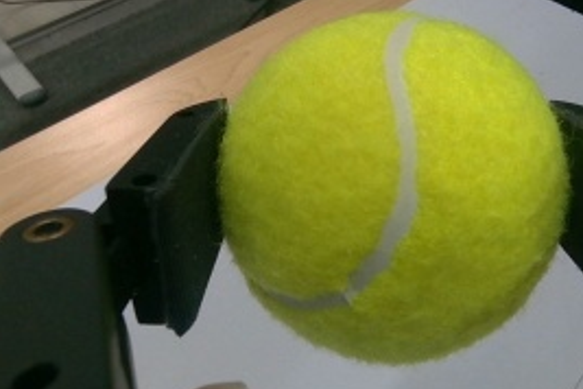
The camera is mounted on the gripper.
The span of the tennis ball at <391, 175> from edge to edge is 0.07 m.
